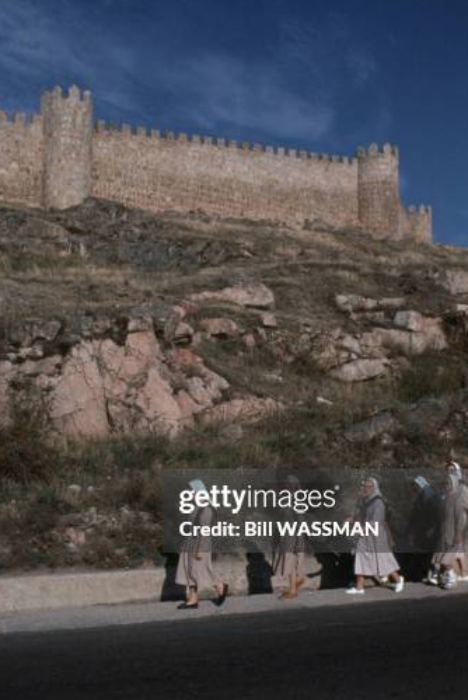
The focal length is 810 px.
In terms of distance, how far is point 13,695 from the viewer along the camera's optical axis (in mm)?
5462

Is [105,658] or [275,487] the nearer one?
[105,658]

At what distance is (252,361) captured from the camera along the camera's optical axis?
17440mm

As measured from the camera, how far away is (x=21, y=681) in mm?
5812

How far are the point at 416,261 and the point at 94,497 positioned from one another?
77.1 feet

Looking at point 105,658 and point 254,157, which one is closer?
point 105,658

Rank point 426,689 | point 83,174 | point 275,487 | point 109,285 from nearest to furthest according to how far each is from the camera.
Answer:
point 426,689
point 275,487
point 109,285
point 83,174

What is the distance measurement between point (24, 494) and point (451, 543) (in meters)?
5.48

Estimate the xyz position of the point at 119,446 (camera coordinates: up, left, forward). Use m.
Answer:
(-1.48, 1.75, 12.46)

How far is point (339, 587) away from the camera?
1053cm

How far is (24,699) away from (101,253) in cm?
2229

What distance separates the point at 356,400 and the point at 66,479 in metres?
6.80

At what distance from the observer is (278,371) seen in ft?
56.8

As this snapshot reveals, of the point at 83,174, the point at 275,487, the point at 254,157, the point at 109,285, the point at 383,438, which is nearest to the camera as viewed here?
the point at 275,487

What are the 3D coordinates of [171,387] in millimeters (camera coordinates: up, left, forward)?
(-673, 1108, 14464)

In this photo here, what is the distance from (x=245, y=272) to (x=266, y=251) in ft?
17.9

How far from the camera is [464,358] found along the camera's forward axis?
19658 mm

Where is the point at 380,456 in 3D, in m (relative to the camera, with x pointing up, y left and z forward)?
(-1.85, -2.54, 14.11)

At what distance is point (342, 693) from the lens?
18.2 feet

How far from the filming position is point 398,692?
557 cm

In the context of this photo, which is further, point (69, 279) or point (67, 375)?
point (69, 279)

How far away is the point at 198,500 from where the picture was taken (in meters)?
9.06

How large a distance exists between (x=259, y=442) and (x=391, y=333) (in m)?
7.37
